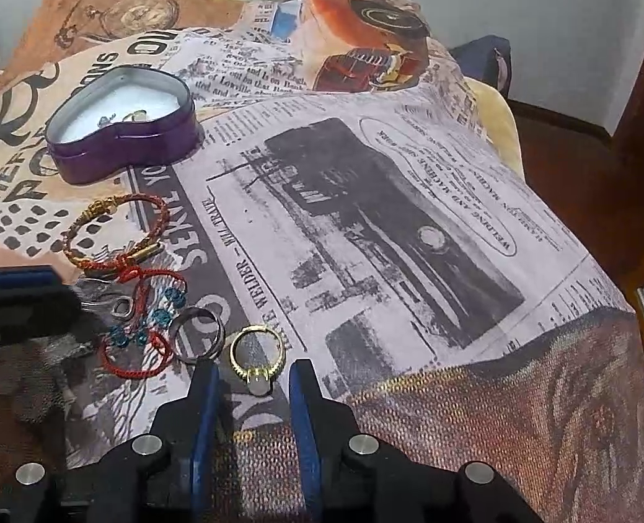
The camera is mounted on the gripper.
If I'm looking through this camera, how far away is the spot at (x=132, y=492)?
2.2 in

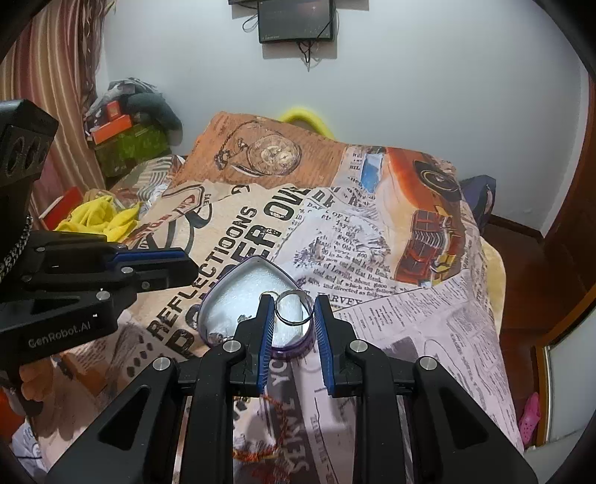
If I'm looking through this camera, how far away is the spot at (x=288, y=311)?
7.9 in

